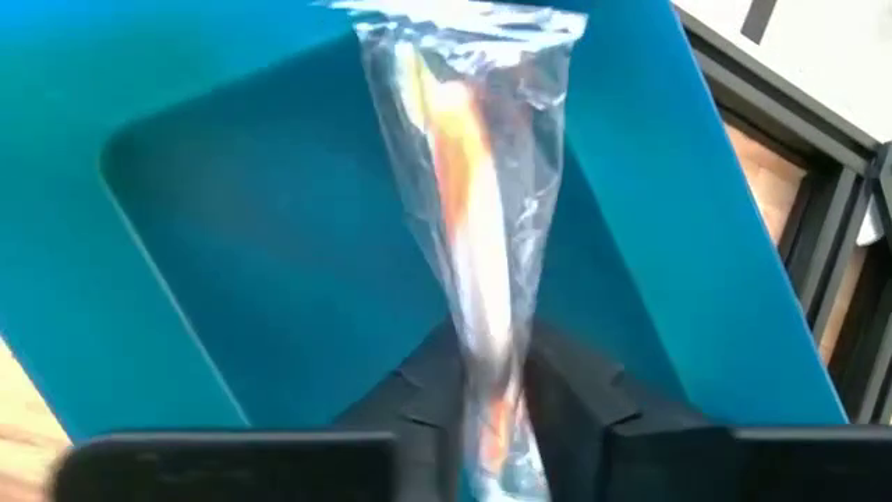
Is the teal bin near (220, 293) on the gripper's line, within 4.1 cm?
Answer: Nope
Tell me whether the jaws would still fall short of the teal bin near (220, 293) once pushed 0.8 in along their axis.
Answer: Yep
